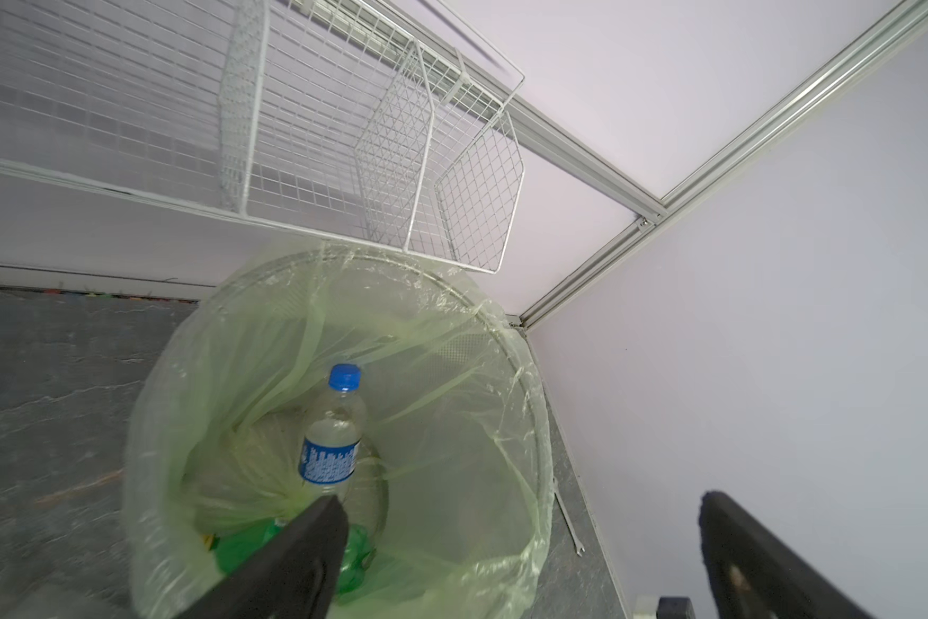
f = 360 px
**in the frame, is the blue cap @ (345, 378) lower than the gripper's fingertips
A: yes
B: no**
B: no

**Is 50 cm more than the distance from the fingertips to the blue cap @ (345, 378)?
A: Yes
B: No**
A: Yes

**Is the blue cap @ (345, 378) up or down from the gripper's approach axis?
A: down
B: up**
A: down

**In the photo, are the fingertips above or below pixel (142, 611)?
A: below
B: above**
B: above

